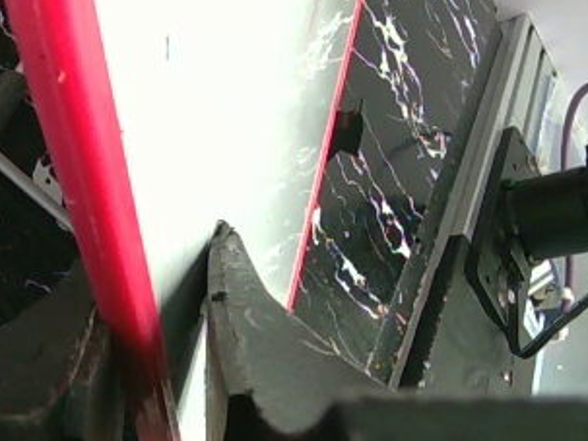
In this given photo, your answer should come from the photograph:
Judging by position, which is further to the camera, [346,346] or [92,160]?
[346,346]

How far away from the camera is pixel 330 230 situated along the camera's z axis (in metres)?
0.421

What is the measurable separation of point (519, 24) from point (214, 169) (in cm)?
75.1

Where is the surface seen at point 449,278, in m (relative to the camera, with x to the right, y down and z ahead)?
(0.098, 0.036, 0.517)

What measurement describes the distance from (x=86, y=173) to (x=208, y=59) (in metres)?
0.048

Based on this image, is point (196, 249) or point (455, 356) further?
point (455, 356)

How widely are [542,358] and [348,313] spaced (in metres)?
0.259

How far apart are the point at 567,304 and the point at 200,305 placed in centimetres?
59.7

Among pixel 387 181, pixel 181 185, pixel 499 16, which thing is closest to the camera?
pixel 181 185

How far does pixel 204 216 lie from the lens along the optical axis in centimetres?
13.2

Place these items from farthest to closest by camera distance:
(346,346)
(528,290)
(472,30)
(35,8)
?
1. (472,30)
2. (528,290)
3. (346,346)
4. (35,8)

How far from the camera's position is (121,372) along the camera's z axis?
105mm

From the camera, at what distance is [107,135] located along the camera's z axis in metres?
0.071

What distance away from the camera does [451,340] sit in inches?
19.66

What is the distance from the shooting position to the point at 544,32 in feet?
2.783

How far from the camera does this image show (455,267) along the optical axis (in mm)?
530

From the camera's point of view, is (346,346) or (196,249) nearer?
(196,249)

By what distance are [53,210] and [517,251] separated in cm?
42.1

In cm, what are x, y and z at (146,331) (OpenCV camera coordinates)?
(-1.9, 1.4, 9.9)

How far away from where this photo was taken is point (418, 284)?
49.3 centimetres

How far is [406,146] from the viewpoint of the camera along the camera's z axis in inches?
20.63

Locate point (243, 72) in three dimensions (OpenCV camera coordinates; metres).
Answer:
(-0.010, -0.029, 0.145)

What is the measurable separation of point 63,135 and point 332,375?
38mm
